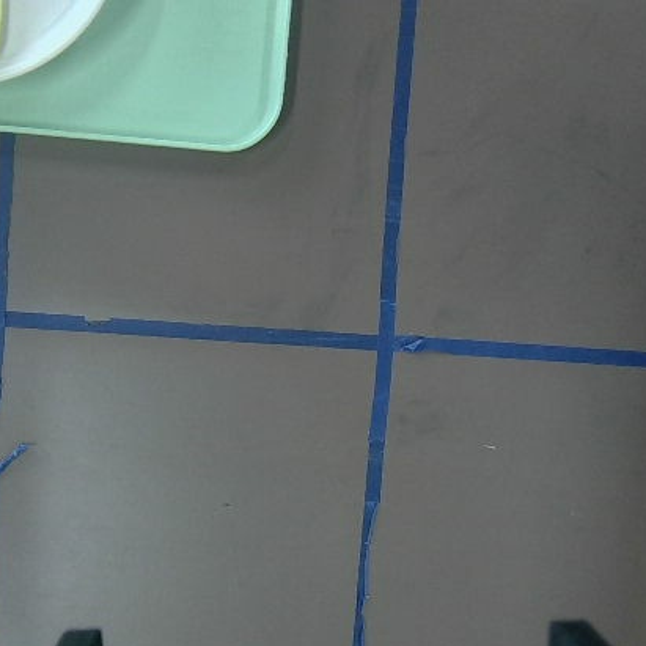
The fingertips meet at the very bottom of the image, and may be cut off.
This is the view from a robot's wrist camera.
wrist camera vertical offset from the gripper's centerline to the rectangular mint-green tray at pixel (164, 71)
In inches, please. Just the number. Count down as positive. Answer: -8.5
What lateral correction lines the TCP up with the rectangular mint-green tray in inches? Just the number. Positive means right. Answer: -3.1
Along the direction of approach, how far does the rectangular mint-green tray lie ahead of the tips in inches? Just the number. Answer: 12.2
